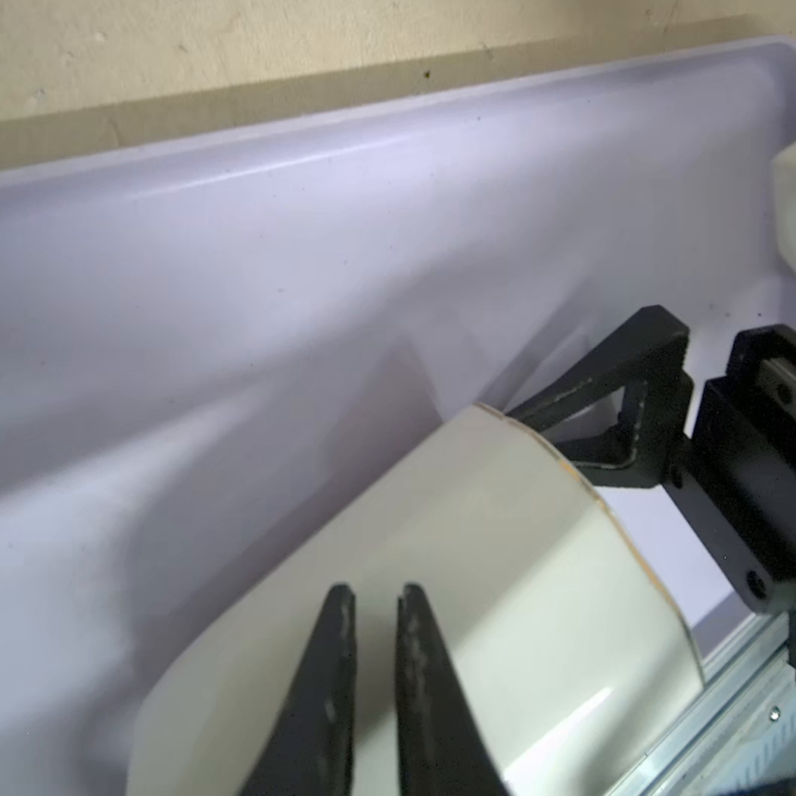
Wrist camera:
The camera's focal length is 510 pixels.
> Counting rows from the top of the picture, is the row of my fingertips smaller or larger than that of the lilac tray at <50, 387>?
Larger
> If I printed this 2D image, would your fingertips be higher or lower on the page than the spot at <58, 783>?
Higher
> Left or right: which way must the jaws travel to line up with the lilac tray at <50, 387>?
Left
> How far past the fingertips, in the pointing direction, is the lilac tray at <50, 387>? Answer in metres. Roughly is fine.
0.03 m
